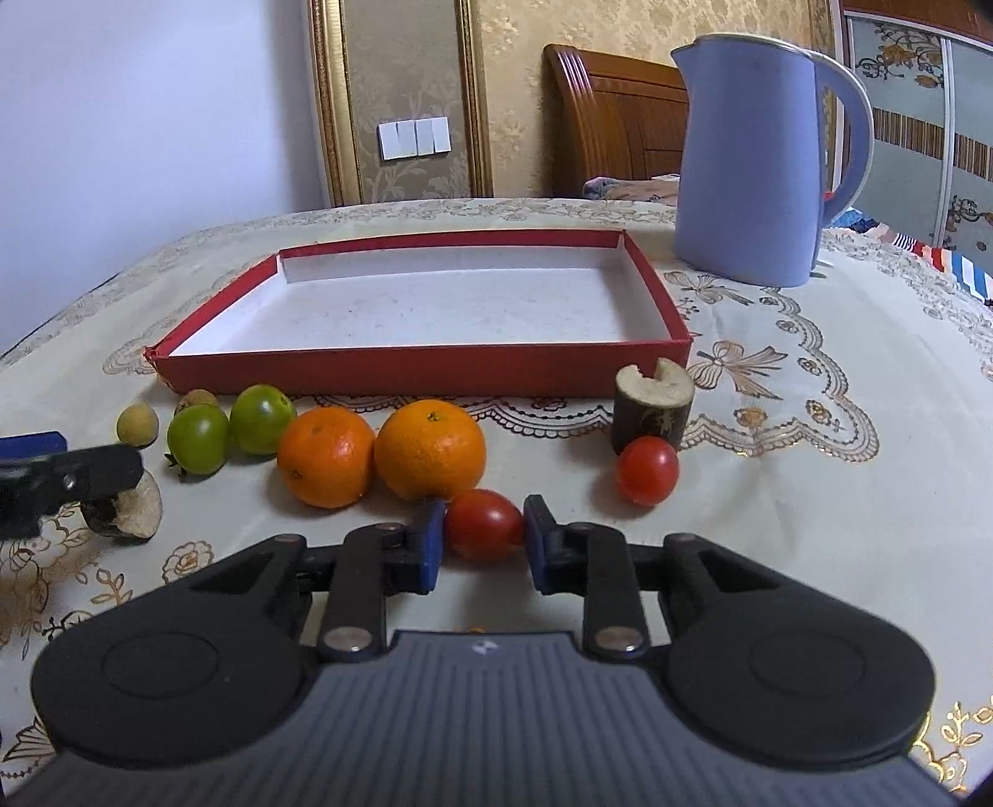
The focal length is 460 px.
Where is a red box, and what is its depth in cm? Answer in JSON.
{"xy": [422, 367], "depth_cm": 22.6}
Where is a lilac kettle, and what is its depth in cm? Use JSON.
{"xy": [756, 162], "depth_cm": 30.9}
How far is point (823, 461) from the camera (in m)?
0.17
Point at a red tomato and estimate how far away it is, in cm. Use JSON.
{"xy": [483, 522], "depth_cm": 14.5}
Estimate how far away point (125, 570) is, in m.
0.15
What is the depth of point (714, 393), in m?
0.23
